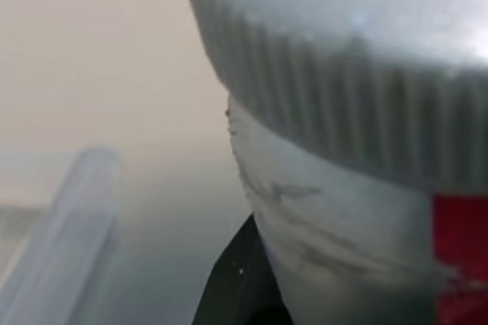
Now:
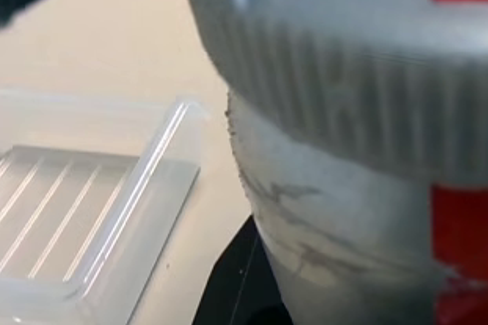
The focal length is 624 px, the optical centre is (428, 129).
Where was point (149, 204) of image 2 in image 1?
[59, 261]
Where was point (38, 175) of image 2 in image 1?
out of view
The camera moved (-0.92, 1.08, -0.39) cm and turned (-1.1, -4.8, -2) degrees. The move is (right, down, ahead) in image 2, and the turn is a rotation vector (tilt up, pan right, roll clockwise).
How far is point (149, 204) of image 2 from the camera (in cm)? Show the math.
Match in image 1: (59, 261)
Lens distortion: small
With the camera's turn undone = (59, 261) rotated by (1.1, 4.8, 2) degrees = (124, 232)
Disparity in y = 232 − 204 = 28 px
Pixels from centre = 232 − 129 = 103 px
Depth = (focal length × move down − pixels from centre × move ahead) ÷ disparity = (624 × 1.08 − 103 × (-0.39)) ÷ 28 = (673.92 − (-40.17)) ÷ 28 = 714.09 ÷ 28 = 25.5 cm
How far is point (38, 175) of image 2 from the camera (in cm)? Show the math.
Match in image 1: out of view, so can't triangulate
Depth ≈ 25.4 cm
